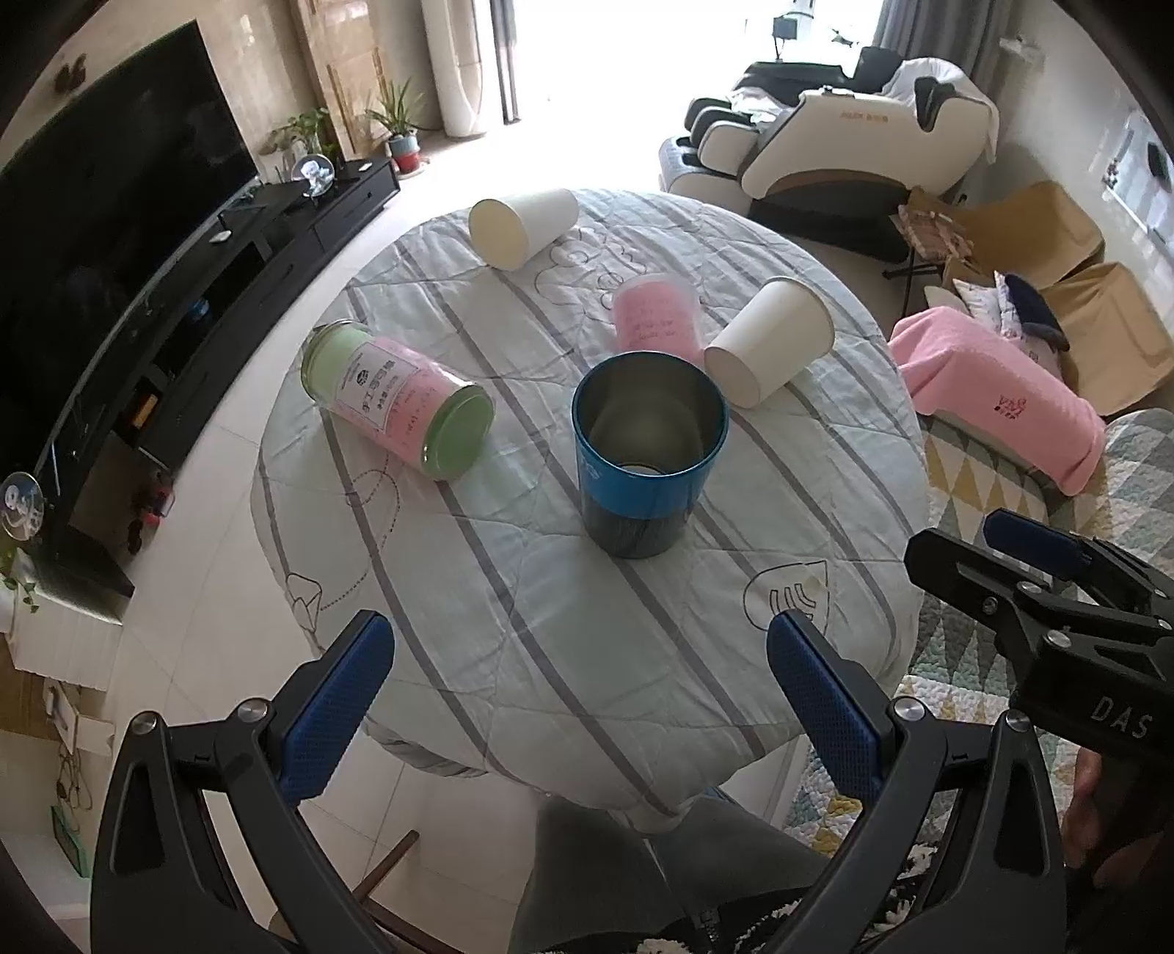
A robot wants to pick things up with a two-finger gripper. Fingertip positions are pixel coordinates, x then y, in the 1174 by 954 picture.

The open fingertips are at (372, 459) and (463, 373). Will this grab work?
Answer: Yes

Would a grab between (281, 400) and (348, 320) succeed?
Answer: No

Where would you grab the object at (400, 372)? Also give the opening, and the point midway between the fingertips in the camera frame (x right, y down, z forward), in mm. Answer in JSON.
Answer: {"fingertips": [[345, 449], [427, 349]], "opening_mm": 89, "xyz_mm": [-125, -57, 275]}

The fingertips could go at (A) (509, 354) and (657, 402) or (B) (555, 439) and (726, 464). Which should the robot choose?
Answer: B

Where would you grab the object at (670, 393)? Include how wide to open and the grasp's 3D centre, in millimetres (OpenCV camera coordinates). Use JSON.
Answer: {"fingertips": [[553, 432], [729, 473]], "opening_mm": 87, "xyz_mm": [30, -15, 212]}

